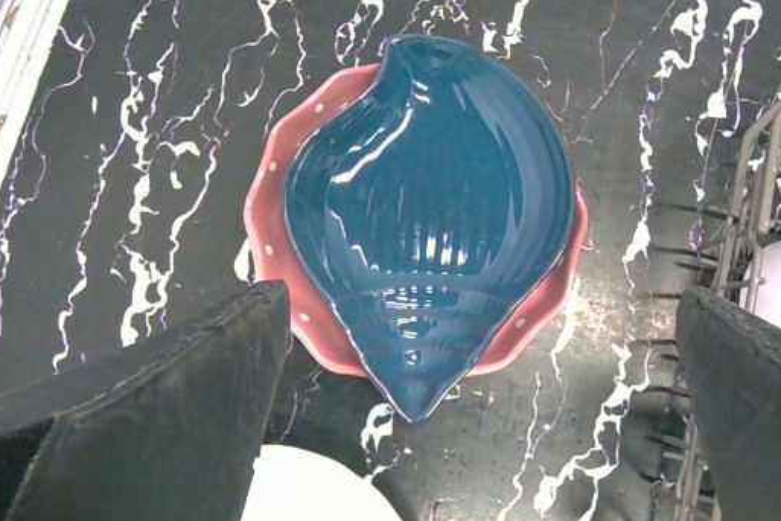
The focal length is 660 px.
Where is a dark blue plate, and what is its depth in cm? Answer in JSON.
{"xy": [428, 209], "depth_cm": 36.2}
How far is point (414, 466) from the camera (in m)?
0.38
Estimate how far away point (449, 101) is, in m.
0.37
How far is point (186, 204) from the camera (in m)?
0.39
